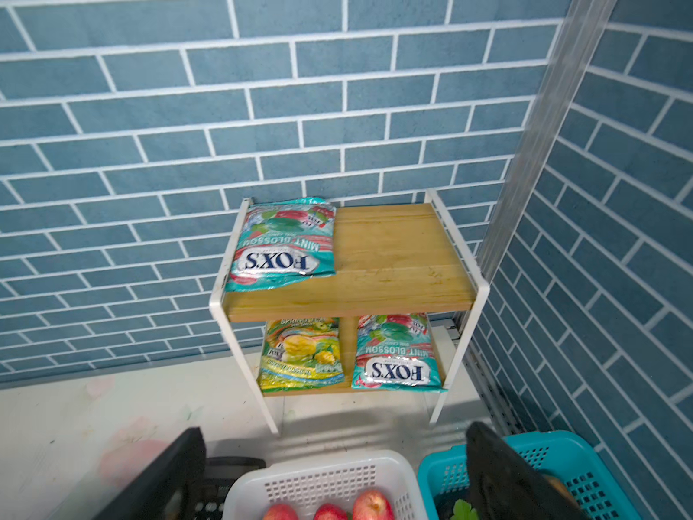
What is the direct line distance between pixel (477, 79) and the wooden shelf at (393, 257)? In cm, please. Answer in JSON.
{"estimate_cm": 26.5}
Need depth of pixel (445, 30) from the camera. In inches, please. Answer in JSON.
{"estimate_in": 15.3}
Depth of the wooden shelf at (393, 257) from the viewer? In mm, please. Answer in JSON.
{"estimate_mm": 395}
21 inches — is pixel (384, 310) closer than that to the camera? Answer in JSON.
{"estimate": true}
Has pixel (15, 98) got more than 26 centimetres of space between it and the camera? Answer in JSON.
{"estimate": true}
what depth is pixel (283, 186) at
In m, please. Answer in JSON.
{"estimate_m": 0.469}
